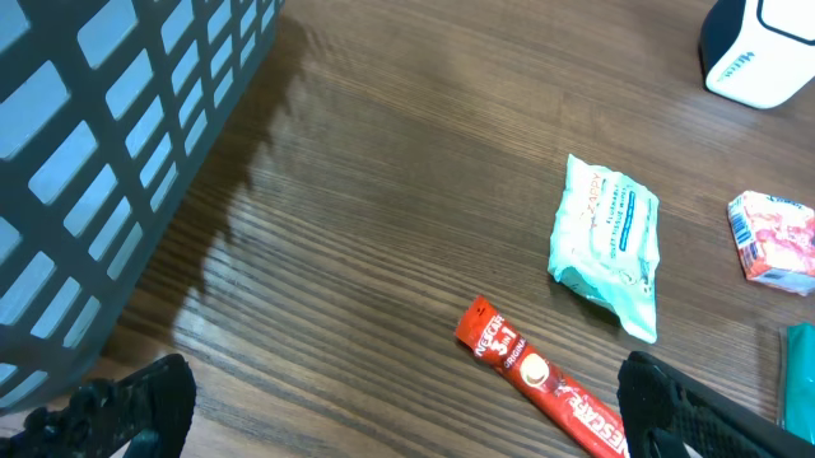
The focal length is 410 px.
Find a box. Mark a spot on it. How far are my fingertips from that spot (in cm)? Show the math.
Where the fingertips would meet: pixel (404, 376), depth: about 9.5 cm
Box: pixel (771, 220), depth: about 31.6 cm
Ahead = object depth - fingertip depth = 31.6 - 9.5 = 22.1 cm
Right of the fingertips: about 28.2 cm
Down from the fingertips: about -4.1 cm
Total distance = sqrt(ahead^2 + right^2 + down^2) = sqrt(22.1^2 + 28.2^2 + (-4.1)^2) = 36.1 cm
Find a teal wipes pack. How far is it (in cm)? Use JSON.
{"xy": [604, 256], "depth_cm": 26.7}
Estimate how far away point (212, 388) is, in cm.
21.0
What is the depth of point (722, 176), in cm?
37.4
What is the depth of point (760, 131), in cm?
42.0
